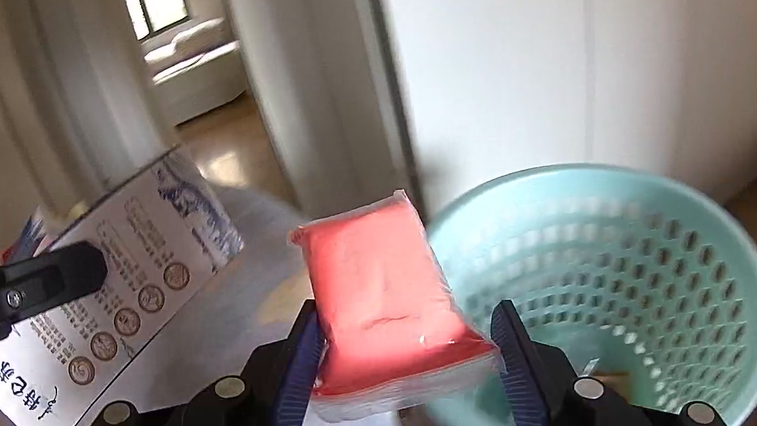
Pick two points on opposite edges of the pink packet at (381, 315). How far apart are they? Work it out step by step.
Physical size ≈ 6.4 cm
Edges: (344, 212), (414, 406)
Size in the image = √((414 − 344)² + (406 − 212)²) = 206 px
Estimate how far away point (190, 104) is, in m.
3.180
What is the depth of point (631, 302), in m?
0.359
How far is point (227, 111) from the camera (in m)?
3.263
